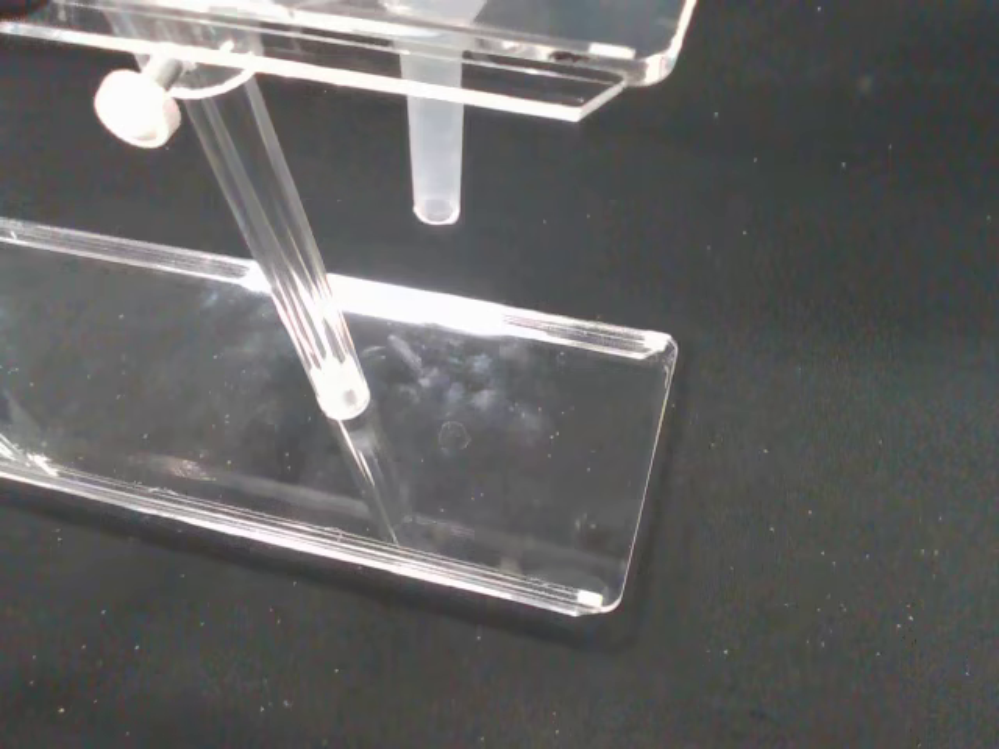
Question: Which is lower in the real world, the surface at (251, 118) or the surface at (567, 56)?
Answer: The surface at (251, 118).

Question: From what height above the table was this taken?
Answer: About 0.256 meters.

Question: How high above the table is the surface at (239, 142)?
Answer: About 0.122 meters.

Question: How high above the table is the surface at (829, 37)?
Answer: About 0.000 meters.

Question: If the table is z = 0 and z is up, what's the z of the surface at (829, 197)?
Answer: About 0.000 meters.

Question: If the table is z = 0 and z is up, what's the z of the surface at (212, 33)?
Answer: About 0.176 meters.

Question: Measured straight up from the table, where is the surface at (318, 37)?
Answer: About 0.176 meters.

